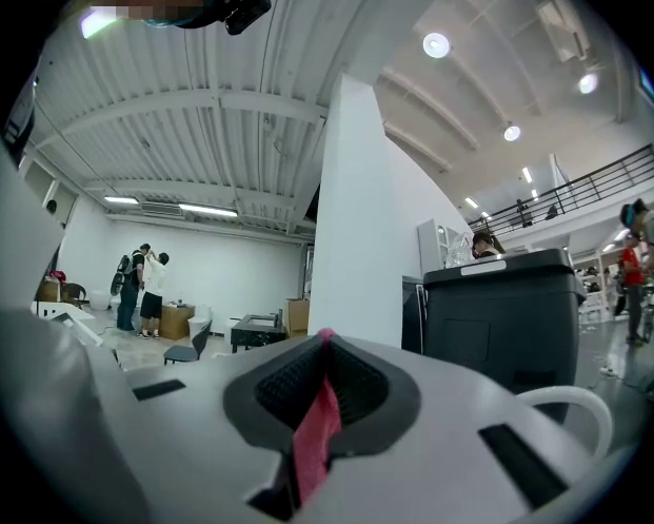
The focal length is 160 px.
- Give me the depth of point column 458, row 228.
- ~2.23 meters
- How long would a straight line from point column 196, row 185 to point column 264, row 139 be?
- ~1.73 meters
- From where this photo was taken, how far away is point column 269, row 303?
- ~3.62 meters
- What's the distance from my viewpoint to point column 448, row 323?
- ~0.44 meters
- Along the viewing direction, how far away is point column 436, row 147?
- ~3.69 meters
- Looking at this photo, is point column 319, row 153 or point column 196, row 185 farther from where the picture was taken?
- Point column 196, row 185
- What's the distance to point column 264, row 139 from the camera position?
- ~1.58 meters
